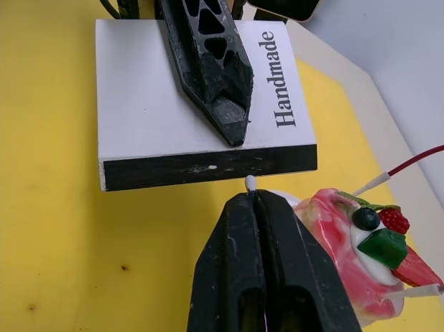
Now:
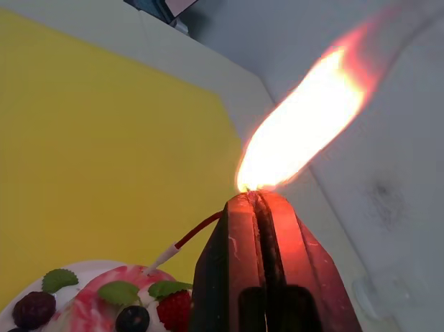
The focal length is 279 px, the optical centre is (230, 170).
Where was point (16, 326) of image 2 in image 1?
hidden
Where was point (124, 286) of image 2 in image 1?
[349, 196]
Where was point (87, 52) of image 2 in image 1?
hidden
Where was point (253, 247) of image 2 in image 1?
on the gripper
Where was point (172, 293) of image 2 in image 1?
[387, 208]
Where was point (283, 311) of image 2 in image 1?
on the gripper
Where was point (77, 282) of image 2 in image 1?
hidden
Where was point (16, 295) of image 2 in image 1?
hidden
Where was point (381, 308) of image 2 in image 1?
out of view
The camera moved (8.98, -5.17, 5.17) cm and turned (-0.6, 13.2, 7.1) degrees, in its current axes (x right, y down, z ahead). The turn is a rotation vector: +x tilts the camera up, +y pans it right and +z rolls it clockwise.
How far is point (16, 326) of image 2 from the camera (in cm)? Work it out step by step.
Match in image 1: hidden, so can't triangulate
Depth ~ 14.8 cm
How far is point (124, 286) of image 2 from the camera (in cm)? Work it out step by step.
Match in image 1: (349, 196)
Lens distortion: small
With the camera's turn undone = (349, 196) rotated by (0.6, -13.2, -7.1) degrees = (281, 181)
Shift in x = 281 - 124 = 157 px
Pixels from centre = 281 - 230 = 51 px
Depth = (focal length * move right - pixels from centre * move ahead) / shift = (279 * 8.98 - 51 * 5.17) / 157 = (2505.42 - 263.67) / 157 = 2241.75 / 157 = 14.3 cm
